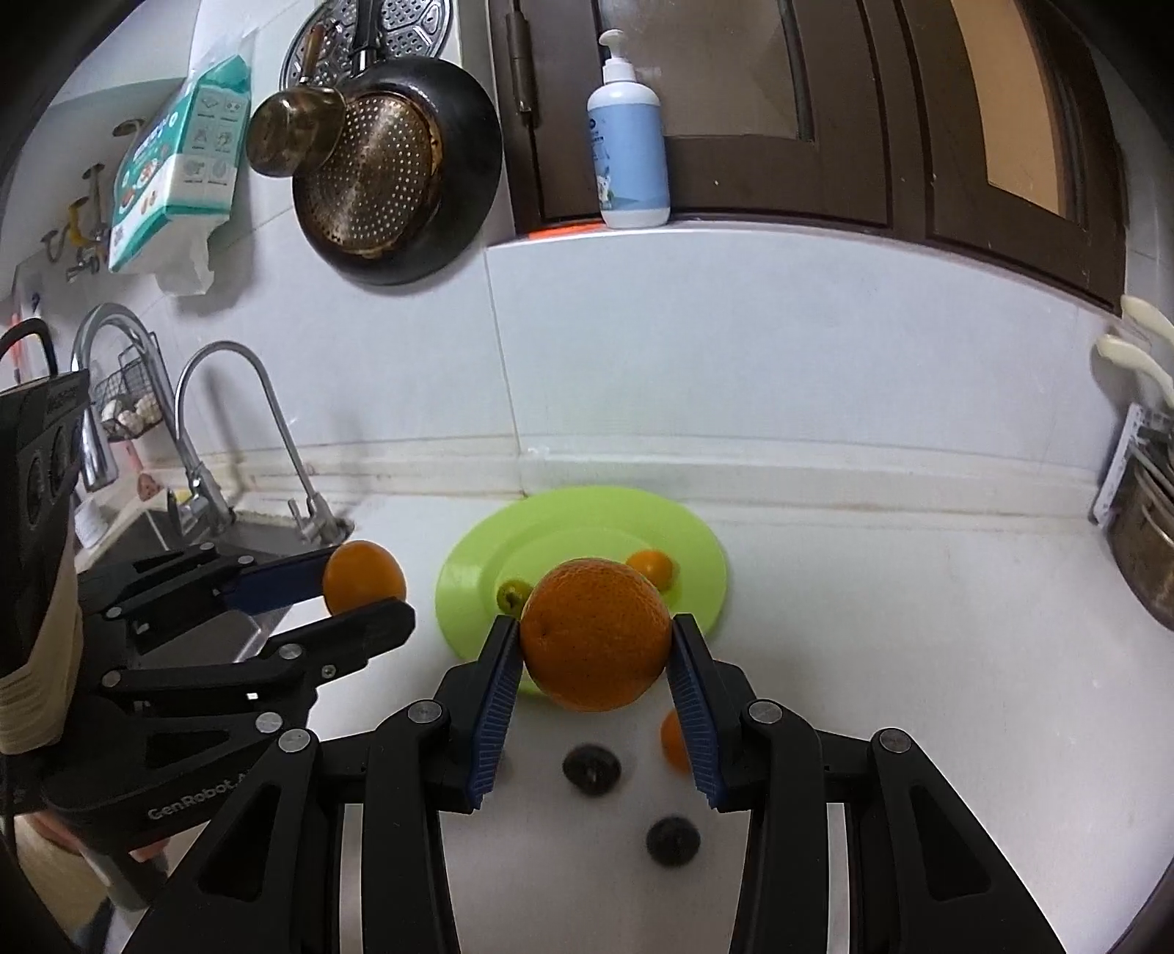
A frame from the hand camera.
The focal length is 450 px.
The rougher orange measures 3.6 cm across.
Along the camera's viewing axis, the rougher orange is 9.9 cm out.
